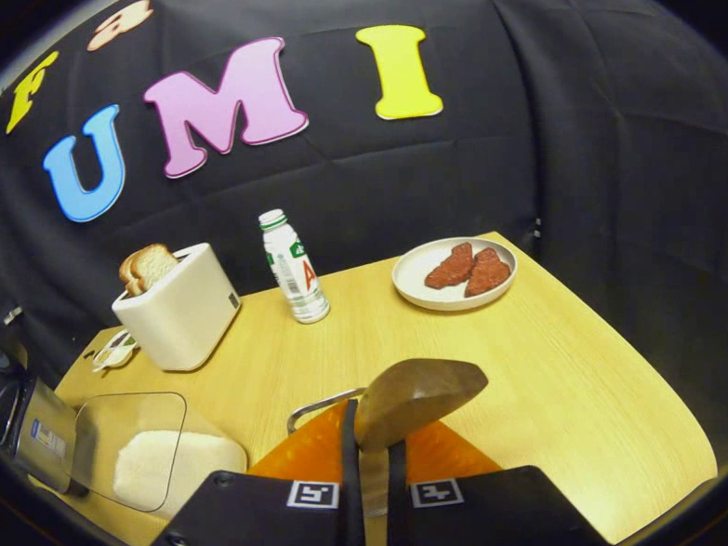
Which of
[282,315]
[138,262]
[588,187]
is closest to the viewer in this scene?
[138,262]

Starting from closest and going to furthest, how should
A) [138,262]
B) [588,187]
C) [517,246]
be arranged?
1. [138,262]
2. [588,187]
3. [517,246]

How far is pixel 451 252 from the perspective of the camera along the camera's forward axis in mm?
565

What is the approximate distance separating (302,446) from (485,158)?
2.681ft

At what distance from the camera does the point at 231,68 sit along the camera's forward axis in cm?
49.9

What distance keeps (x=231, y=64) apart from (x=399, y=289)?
69.8 cm

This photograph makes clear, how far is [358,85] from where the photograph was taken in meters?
0.578

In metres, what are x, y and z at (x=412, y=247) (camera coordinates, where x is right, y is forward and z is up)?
(0.127, 0.785, 0.075)

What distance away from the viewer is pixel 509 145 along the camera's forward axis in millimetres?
694

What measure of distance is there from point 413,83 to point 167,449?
912 mm

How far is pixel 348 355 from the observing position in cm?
39.7

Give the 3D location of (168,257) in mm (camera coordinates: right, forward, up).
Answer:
(-351, 460, 32)

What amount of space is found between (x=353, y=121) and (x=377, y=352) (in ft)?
1.859

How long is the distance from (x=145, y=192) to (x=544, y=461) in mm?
921

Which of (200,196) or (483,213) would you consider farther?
(483,213)

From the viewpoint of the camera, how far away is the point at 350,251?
760 millimetres

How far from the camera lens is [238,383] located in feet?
1.269

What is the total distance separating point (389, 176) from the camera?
69.1 cm

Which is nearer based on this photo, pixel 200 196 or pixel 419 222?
pixel 200 196

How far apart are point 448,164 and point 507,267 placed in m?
0.394

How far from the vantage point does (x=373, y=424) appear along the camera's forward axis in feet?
0.294

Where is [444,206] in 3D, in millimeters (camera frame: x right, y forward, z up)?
(209, 749, 194)
